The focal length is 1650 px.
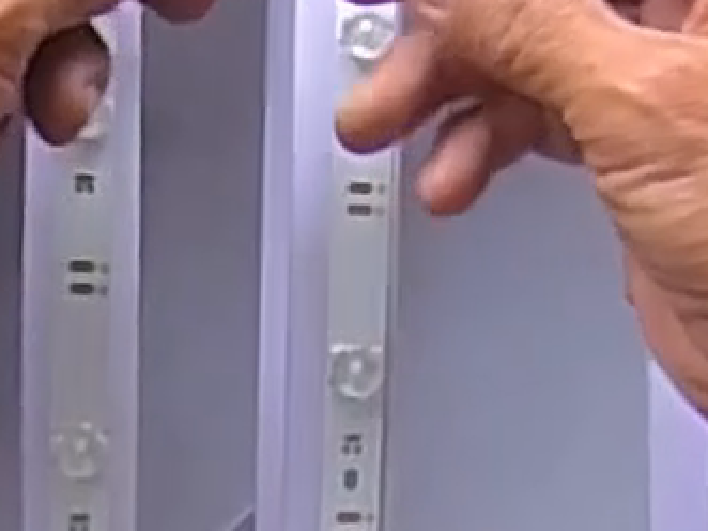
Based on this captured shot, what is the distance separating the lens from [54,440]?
368 millimetres

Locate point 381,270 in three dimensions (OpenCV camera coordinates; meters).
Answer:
(0.006, 0.001, 0.379)

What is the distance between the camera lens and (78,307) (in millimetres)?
371

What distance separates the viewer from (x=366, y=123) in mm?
339

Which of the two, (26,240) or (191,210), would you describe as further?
(191,210)

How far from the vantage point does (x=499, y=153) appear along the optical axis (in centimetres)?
35.3

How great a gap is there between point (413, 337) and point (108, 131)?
232 mm

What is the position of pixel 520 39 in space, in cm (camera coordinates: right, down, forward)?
(3.1, -4.2, 31.6)

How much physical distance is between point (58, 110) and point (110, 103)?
68mm

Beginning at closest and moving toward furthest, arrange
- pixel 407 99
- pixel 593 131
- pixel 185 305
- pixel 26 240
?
1. pixel 593 131
2. pixel 407 99
3. pixel 26 240
4. pixel 185 305

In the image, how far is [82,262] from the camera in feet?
1.221

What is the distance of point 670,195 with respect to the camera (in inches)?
11.61

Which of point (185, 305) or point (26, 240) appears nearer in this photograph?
point (26, 240)

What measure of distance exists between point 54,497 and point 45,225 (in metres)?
0.062

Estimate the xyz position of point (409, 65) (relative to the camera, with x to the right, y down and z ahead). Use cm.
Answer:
(1.1, -4.1, 34.3)

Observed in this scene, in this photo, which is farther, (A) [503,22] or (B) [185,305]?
(B) [185,305]

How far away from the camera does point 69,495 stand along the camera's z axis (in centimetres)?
36.8

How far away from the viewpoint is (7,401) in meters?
0.381

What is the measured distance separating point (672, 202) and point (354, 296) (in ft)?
0.332

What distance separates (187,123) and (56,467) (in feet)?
0.601

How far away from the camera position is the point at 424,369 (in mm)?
585

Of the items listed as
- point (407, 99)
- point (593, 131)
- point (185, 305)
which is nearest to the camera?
point (593, 131)
